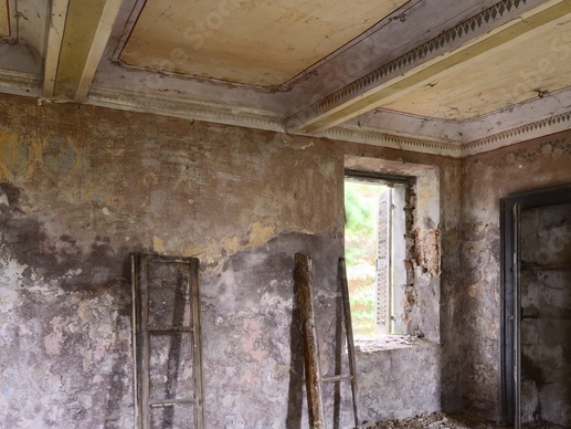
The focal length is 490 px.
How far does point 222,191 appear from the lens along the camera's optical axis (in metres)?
3.70

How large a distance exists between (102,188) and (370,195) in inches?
365

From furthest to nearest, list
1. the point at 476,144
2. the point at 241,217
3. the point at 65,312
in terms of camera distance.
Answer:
the point at 476,144 → the point at 241,217 → the point at 65,312

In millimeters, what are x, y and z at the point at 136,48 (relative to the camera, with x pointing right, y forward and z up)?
(-926, 3096, 1003)

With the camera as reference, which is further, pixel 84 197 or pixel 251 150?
pixel 251 150

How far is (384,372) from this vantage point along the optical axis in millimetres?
4300

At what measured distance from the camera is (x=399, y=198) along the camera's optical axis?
5.14m

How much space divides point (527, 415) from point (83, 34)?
4.54 metres

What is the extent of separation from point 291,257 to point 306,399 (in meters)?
1.16

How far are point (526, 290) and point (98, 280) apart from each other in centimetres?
371

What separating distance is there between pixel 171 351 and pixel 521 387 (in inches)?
123

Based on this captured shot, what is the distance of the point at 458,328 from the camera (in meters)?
4.79

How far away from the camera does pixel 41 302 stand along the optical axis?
2.99m

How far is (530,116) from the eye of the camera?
4.41 metres

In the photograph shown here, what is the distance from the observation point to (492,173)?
15.7ft

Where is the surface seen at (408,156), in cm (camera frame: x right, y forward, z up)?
(111, 475, 51)

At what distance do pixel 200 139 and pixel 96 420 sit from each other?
2.10m

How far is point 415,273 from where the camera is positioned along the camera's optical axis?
494 centimetres

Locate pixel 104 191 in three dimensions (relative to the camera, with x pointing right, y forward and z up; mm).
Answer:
(-1229, 3266, 144)

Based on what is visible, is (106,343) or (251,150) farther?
(251,150)

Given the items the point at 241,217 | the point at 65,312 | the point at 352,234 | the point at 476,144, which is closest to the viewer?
the point at 65,312

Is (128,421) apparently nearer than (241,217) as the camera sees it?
Yes

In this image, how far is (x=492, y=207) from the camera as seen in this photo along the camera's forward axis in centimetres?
473
